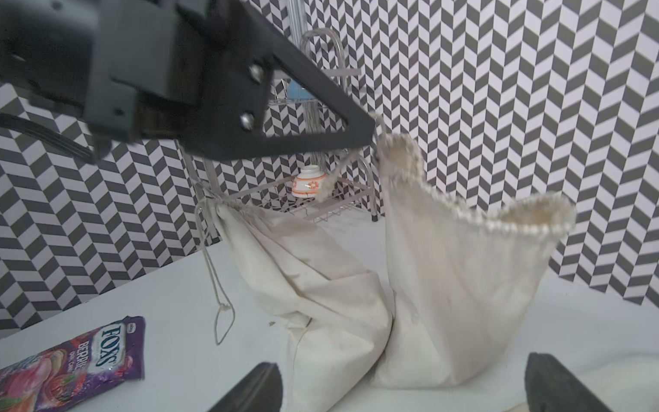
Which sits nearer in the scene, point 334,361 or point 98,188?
point 334,361

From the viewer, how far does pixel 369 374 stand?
36.0cm

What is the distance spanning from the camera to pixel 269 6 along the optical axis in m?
0.741

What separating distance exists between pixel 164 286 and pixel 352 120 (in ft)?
1.957

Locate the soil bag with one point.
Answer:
(463,291)

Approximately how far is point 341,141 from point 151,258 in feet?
2.309

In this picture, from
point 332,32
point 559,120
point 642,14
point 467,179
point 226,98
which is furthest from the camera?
point 332,32

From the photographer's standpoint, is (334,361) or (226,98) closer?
(226,98)

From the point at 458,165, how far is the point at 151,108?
55.1cm

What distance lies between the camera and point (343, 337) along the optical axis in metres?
0.303

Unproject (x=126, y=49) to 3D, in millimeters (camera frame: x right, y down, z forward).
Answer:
(-73, -54, 118)

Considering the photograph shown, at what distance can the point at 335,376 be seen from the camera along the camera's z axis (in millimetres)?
305

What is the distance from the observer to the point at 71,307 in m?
0.655

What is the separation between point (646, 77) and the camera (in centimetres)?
31.6

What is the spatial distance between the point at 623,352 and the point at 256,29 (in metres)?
0.535

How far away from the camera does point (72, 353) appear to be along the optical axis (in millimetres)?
486

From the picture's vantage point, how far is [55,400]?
1.394 feet

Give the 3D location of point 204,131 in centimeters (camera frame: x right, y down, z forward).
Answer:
(-6.0, -3.4, 15.4)
